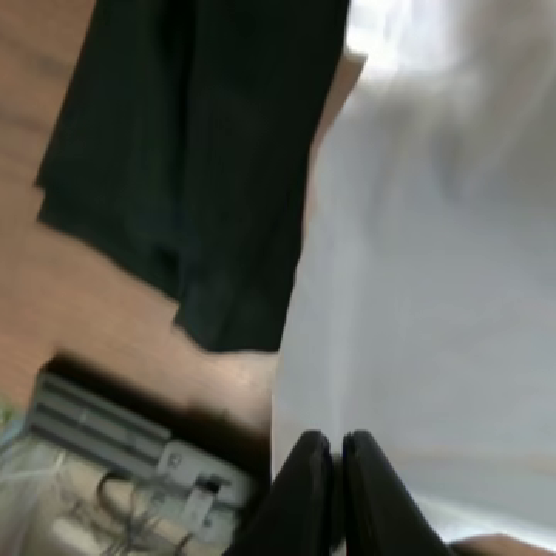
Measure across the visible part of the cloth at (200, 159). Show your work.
Actual size: about 15.4 cm
Endpoints: (56, 129), (305, 181)
Size in pixels = sqrt((305 - 56)^2 + (181 - 129)^2) = 254 px
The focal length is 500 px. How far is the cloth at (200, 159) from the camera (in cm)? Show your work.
Distance = focal length * actual size / size in pixels = 500 * 15.4 / 254 = 30.3 cm
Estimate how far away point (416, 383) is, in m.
0.295
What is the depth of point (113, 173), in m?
0.294
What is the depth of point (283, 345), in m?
0.323
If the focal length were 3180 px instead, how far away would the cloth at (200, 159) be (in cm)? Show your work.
Distance = focal length * actual size / size in pixels = 3180 * 15.4 / 254 = 192.8 cm
